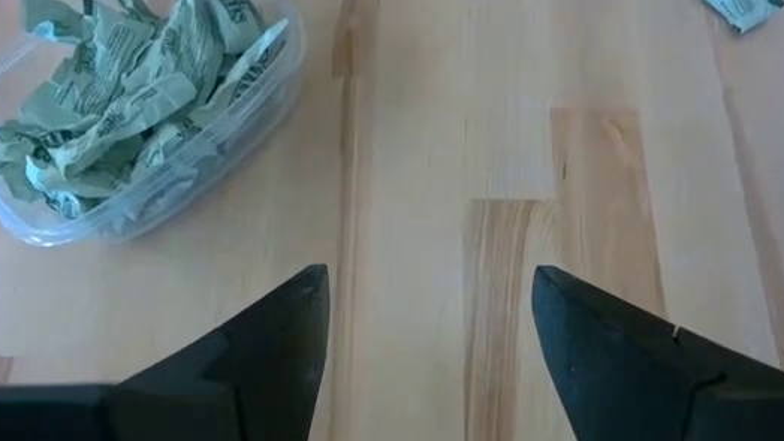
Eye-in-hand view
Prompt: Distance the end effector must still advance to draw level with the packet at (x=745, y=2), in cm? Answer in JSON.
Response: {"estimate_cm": 17}

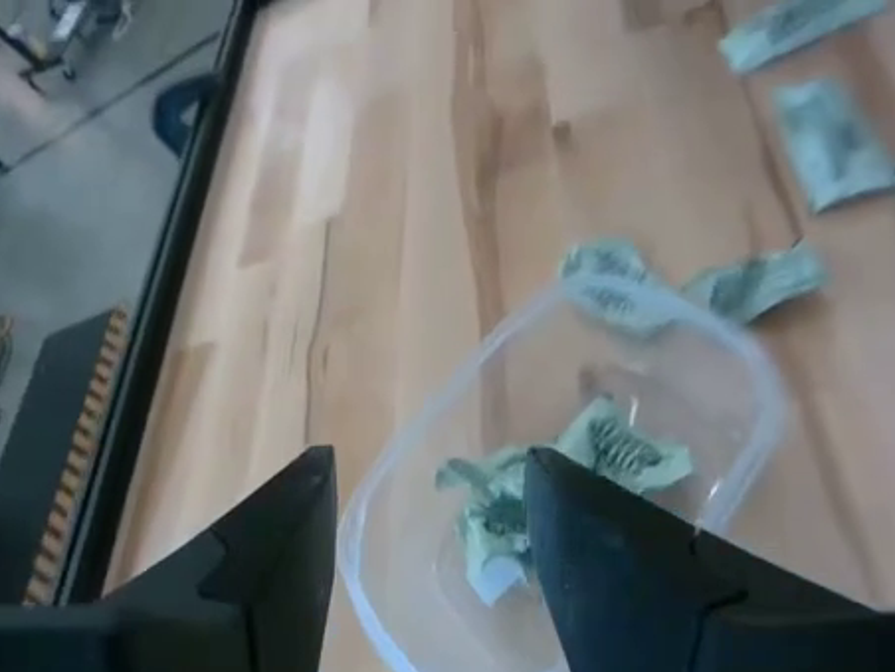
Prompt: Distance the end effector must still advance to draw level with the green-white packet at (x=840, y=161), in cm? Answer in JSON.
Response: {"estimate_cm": 15}

